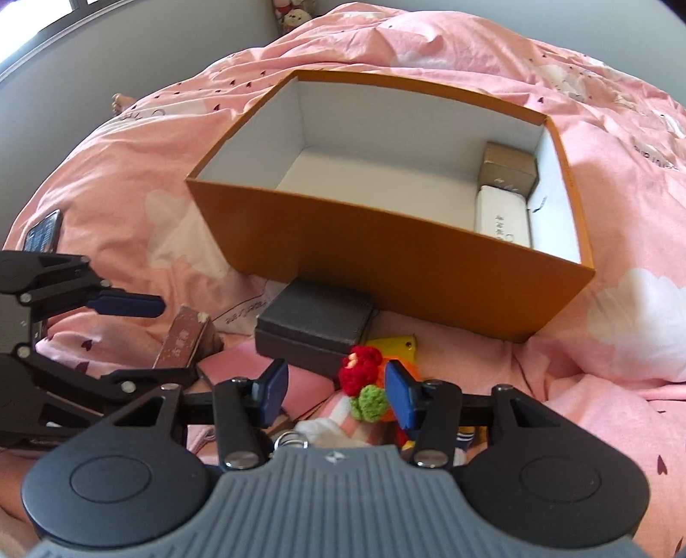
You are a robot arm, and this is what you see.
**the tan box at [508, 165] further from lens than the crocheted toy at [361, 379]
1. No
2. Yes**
2. Yes

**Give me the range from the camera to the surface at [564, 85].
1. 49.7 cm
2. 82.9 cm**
1. 49.7 cm

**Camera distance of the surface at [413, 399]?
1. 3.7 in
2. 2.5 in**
1. 3.7 in

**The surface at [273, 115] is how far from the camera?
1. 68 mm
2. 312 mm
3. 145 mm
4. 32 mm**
2. 312 mm

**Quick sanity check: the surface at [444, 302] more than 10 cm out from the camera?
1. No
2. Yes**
2. Yes

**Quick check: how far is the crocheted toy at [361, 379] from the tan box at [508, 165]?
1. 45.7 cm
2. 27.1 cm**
2. 27.1 cm

